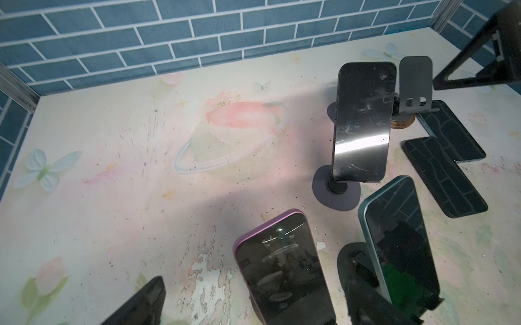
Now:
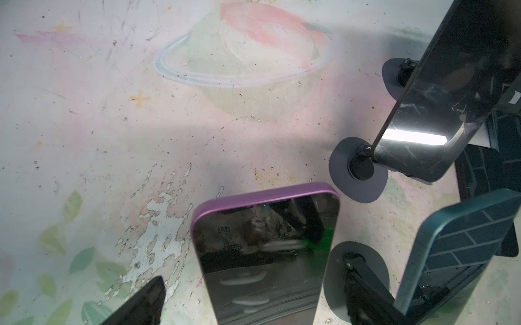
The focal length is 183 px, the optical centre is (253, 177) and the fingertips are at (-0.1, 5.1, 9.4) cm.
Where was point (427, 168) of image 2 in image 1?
[372, 172]
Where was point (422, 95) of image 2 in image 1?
[348, 121]
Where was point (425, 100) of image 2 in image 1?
[351, 124]
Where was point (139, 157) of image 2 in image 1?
[178, 234]
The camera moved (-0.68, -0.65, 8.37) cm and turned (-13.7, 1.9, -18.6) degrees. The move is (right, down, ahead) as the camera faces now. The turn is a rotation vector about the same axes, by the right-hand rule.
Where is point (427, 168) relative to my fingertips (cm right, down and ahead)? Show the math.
Match in image 1: (372, 172)
Lens distortion: small
Corrected for the turn = (372, 172) rotated by (13.7, -1.9, 18.6) degrees = (367, 166)
Disparity in x = 367 − 427 = -60 px
Pixels from centre = 367 − 253 = 114 px
Depth = (focal length × move right − pixels from centre × move ahead) / disparity = (183 × (-0.68) − 114 × 8.37) / (-60) = (-124.44 − 954.18) / (-60) = -1078.62 / (-60) = 18.0 cm
Right of the camera = (x − centre x) × depth / focal length = (427 − 253) × 18.0 / 183 = 17.1 cm
Down from the camera = (y − centre y) × depth / focal length = (168 − 177) × 18.0 / 183 = -0.9 cm
From the fingertips = (right, down, depth) − fingertips = (17.1, -0.9, 18.0) − (-0.1, 5.1, 9.4) = (17.2, -6.0, 8.6) cm
Would closing now pinch that exact spot? no
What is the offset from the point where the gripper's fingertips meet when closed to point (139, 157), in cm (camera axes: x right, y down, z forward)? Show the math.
Match in image 1: (178, 234)
Lens distortion: small
Corrected for the turn = (178, 234) rotated by (13.7, -1.9, 18.6) degrees = (166, 163)
Disparity in x = 166 − 139 = 27 px
Pixels from centre = 166 − 253 = -87 px
Depth = (focal length × move right − pixels from centre × move ahead) / disparity = (183 × (-0.68) − (-87) × 8.37) / 27 = (-124.44 − (-728.19)) / 27 = 603.75 / 27 = 22.4 cm
Right of the camera = (x − centre x) × depth / focal length = (139 − 253) × 22.4 / 183 = -14.0 cm
Down from the camera = (y − centre y) × depth / focal length = (157 − 177) × 22.4 / 183 = -2.4 cm
From the fingertips = (right, down, depth) − fingertips = (-14.0, -2.4, 22.4) − (-0.1, 5.1, 9.4) = (-13.9, -7.5, 13.0) cm
Would closing now pinch that exact spot? no
